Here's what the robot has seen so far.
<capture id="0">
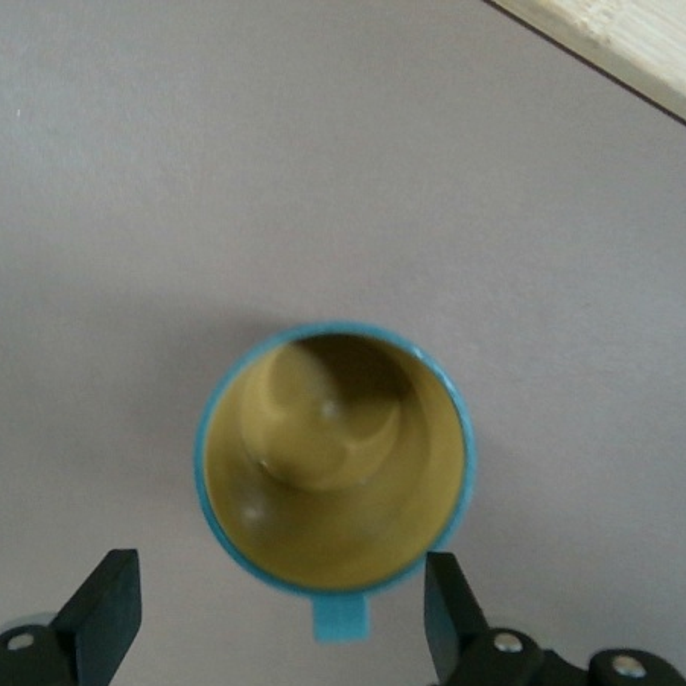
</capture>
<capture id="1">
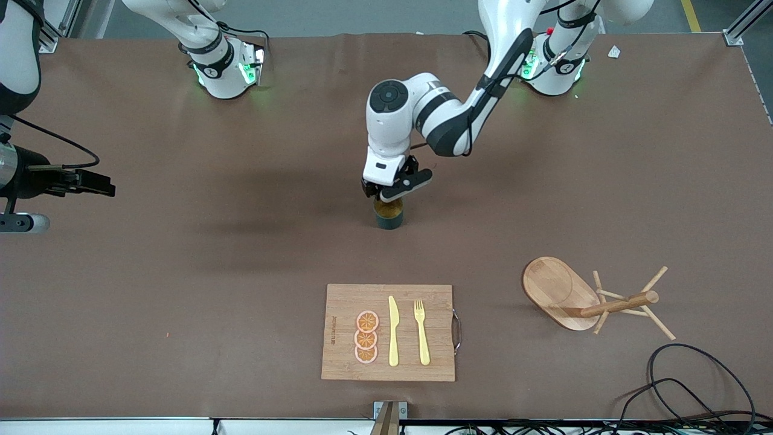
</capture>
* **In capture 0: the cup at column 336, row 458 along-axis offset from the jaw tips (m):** 0.105
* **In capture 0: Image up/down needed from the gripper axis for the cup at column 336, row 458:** up
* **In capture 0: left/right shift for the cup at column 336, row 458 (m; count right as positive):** +0.019
